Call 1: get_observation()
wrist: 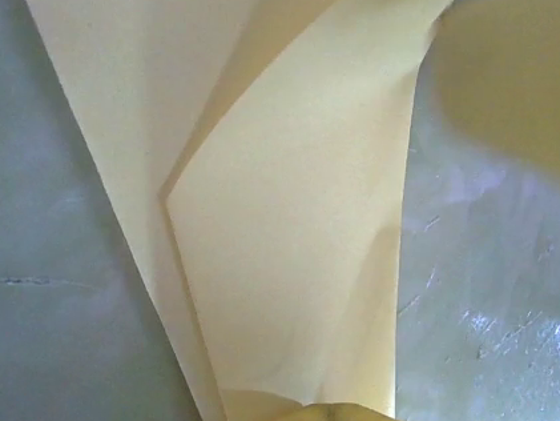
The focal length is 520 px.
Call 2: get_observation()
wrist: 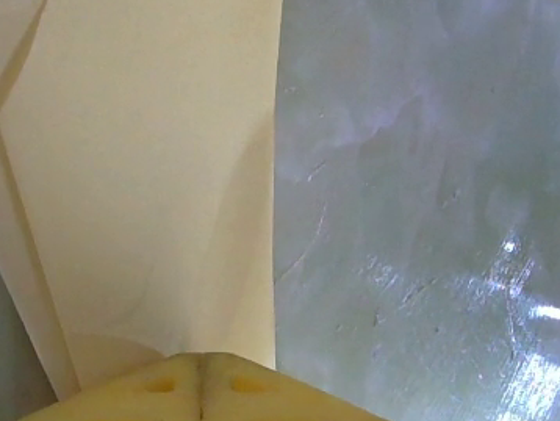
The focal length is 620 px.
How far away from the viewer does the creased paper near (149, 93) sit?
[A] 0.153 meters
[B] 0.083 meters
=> [B]
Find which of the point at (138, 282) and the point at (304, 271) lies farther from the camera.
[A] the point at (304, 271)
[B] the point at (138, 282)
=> [A]
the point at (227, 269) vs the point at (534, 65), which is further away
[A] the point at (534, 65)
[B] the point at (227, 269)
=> [A]
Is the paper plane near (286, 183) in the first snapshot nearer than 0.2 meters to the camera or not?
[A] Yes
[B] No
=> [A]
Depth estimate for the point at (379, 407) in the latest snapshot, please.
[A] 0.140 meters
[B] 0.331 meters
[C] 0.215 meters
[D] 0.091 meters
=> [A]
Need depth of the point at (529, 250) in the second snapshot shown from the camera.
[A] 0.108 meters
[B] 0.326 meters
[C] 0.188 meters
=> [C]
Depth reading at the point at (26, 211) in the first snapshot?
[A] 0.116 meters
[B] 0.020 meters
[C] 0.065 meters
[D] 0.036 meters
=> [C]
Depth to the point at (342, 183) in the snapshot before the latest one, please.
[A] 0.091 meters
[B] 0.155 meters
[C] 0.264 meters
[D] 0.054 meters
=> [A]
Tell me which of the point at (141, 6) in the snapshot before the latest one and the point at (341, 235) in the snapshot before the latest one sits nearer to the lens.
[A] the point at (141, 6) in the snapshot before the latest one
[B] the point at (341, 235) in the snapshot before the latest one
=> [A]
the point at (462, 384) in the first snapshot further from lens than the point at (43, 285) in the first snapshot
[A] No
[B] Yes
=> [B]
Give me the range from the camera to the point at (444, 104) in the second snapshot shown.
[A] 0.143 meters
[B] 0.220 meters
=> [A]
